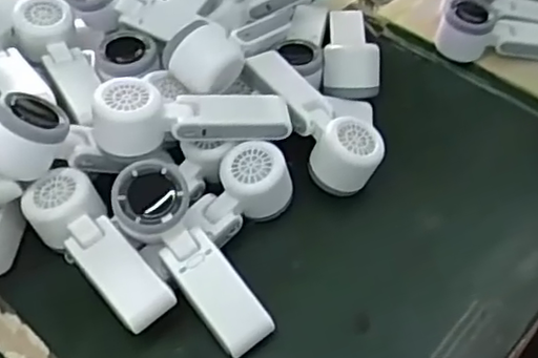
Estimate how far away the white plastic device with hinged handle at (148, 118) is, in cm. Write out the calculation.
Edges: (92, 117), (290, 118)
Real span ≈ 17.4 cm
Apparent span = sqrt((290 - 92)^2 + (118 - 117)^2) = 198 px
Focal length ≈ 660 px
Depth = focal length * real span / apparent span = 660 * 17.4 / 198 = 58.0 cm
